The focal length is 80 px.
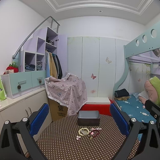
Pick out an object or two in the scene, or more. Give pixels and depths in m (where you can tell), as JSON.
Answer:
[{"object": "dotted tabletop", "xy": [67, 147]}, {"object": "small pink clip", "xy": [78, 138], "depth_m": 0.325}]

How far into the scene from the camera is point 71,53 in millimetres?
1760

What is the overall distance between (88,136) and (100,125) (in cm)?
12.7

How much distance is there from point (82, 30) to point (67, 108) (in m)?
1.83

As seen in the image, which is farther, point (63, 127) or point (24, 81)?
point (24, 81)

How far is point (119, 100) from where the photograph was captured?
1.42m

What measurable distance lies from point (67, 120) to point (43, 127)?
0.89m

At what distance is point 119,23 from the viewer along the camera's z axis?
1.45 m

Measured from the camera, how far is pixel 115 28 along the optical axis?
4.928ft

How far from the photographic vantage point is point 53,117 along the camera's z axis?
1.25 m

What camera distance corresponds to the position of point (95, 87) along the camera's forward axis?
1.78m

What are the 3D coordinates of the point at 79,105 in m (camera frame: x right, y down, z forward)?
(-0.012, 0.454, 1.326)

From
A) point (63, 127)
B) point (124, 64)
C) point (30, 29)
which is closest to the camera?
point (63, 127)

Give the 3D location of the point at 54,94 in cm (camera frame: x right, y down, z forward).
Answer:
(-40.6, 22.7, 113.6)

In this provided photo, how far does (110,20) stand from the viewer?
1.49 metres

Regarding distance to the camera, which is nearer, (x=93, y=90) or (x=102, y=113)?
(x=102, y=113)

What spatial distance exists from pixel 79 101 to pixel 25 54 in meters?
1.23

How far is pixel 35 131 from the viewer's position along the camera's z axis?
0.06 meters
